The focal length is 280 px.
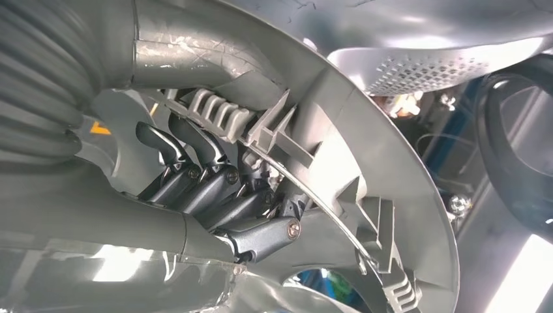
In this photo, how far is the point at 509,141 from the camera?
0.29 meters

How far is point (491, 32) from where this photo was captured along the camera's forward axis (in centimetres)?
15.2
